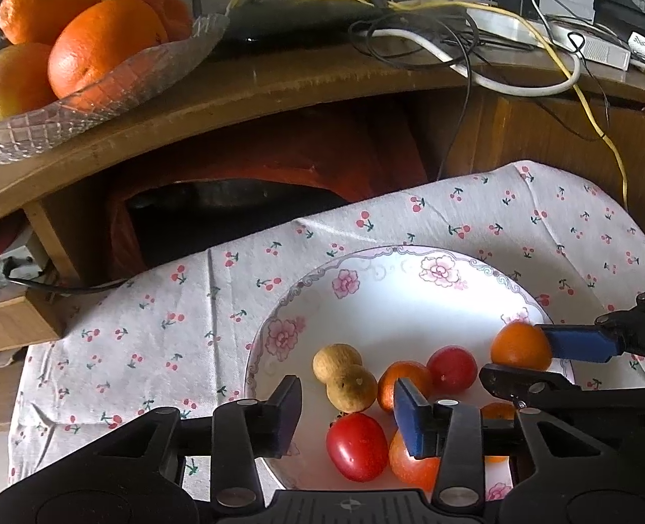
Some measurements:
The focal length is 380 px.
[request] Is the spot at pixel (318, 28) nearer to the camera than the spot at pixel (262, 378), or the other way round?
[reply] The spot at pixel (262, 378)
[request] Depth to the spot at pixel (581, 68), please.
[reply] 0.268 m
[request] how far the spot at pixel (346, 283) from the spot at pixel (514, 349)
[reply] 0.116 m
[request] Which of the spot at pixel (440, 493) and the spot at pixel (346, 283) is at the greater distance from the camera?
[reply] The spot at pixel (346, 283)
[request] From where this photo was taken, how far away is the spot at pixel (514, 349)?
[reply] 0.165 m
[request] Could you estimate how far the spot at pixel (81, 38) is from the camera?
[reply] 0.162 m
